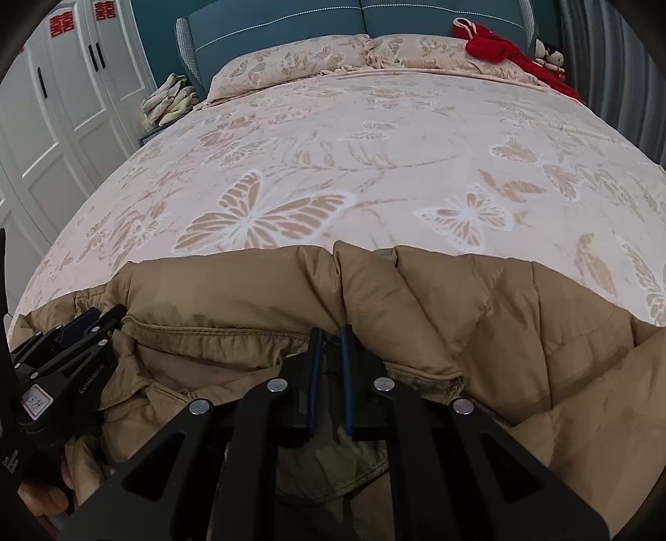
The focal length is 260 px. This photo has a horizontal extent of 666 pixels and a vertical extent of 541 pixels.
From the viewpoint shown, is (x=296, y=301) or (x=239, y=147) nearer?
(x=296, y=301)

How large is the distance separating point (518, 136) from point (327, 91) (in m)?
0.430

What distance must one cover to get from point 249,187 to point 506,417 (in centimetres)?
25.9

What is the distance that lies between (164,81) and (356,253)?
1.978 m

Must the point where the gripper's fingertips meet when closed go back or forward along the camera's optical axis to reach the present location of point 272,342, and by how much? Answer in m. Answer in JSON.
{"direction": "back", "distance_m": 0.019}

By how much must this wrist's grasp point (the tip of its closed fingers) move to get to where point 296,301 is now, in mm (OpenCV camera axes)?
(-17, -23, -18)

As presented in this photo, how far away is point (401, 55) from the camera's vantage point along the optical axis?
2.062 ft

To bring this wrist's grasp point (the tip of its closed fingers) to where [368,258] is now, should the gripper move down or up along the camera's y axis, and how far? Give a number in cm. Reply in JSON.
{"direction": "up", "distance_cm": 4.2}

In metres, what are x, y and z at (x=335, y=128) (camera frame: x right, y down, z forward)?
(0.003, -0.185, 0.299)

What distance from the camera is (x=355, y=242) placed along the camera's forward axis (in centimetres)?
15.8

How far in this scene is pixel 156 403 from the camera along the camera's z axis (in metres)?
0.094

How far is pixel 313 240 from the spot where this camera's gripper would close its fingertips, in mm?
68

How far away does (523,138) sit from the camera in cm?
23.8

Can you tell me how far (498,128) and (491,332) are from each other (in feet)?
1.081

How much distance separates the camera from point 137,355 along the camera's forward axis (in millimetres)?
121

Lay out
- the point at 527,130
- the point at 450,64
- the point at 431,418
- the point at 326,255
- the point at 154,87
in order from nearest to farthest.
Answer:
the point at 431,418 → the point at 326,255 → the point at 527,130 → the point at 450,64 → the point at 154,87

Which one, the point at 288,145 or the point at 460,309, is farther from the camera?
the point at 288,145

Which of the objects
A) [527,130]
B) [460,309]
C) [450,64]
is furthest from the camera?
[450,64]

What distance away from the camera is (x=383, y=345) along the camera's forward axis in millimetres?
94

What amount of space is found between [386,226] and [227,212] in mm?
139

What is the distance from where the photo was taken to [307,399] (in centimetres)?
7.0

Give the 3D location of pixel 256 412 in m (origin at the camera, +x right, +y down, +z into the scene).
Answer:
(-0.021, 0.039, 0.061)

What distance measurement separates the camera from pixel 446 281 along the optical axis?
4.00 inches

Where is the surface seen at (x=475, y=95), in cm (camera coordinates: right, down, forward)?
(31.3, -38.2, 39.9)

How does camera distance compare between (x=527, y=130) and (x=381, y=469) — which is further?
(x=527, y=130)

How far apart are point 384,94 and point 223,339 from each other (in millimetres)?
506

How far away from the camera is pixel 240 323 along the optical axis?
110 mm
